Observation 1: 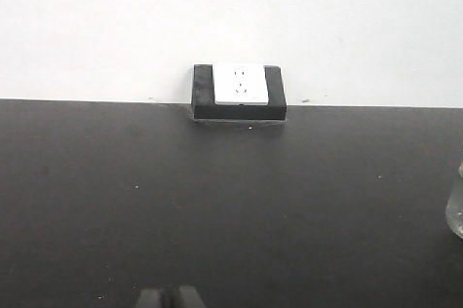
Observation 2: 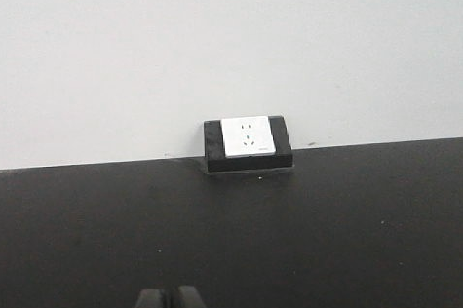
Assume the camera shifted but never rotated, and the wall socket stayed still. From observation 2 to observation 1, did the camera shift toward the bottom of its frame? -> yes
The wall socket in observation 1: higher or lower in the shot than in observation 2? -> higher
